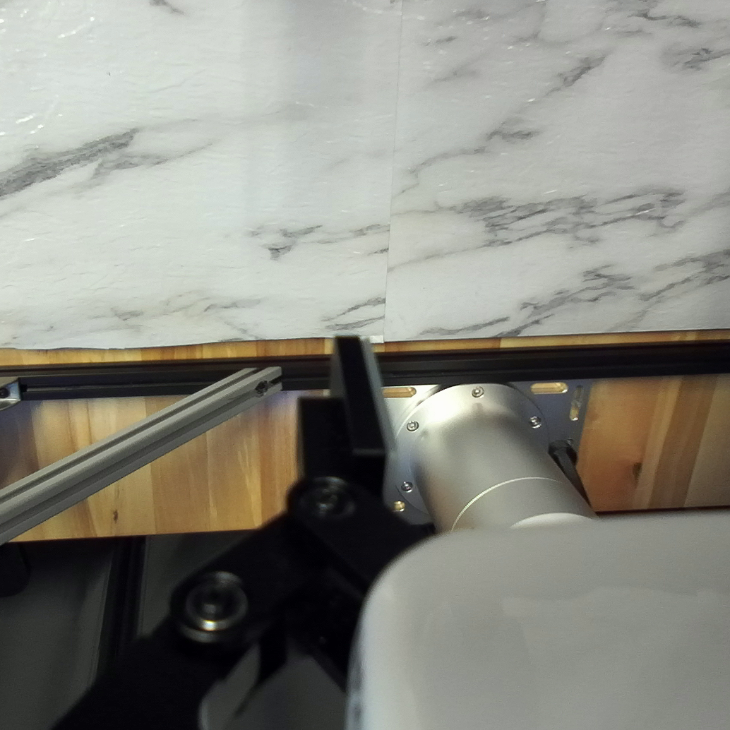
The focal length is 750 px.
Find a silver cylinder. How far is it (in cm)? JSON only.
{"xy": [493, 482], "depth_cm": 46.4}
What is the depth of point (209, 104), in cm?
47.3
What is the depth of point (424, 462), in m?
0.551
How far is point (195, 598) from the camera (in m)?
0.092
